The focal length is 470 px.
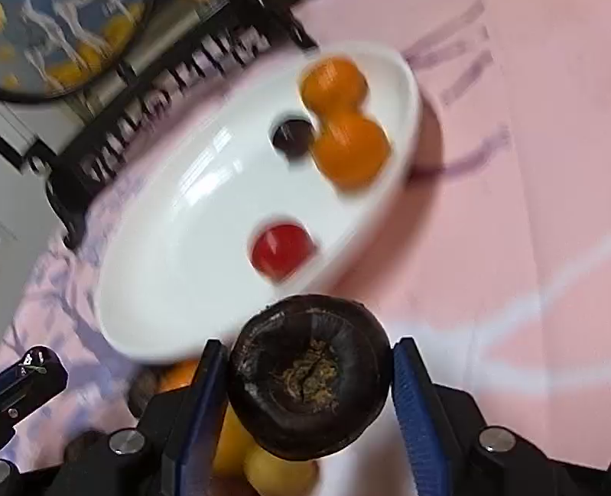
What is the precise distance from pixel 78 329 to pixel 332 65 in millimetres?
317

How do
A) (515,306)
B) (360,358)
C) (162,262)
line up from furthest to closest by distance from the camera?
1. (162,262)
2. (515,306)
3. (360,358)

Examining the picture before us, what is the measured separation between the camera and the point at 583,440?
116mm

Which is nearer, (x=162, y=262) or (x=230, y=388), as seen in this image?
(x=230, y=388)

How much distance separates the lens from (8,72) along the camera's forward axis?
464mm

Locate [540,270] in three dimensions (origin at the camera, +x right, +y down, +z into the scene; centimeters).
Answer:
(8.8, 0.9, 16.2)

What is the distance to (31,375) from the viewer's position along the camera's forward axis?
21.3cm

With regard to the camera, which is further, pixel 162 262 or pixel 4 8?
pixel 4 8

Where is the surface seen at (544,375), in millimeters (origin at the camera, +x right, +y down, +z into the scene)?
(79, 43, 138)

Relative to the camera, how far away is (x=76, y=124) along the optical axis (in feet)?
4.971

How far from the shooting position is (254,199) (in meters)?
0.319

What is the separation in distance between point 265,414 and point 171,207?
29.4 centimetres

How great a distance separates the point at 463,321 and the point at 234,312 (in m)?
0.127

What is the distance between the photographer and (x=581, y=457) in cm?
11.3

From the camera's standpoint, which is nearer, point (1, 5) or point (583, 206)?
point (583, 206)

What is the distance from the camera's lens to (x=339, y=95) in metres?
0.297

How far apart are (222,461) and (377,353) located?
9.6 centimetres

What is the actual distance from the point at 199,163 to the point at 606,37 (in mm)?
323

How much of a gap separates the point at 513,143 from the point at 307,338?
153mm

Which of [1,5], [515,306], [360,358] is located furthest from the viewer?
[1,5]

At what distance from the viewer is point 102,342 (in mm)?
342

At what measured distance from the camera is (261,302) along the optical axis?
0.243m

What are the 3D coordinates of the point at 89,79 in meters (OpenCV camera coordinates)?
(-0.261, -0.201, 0.497)
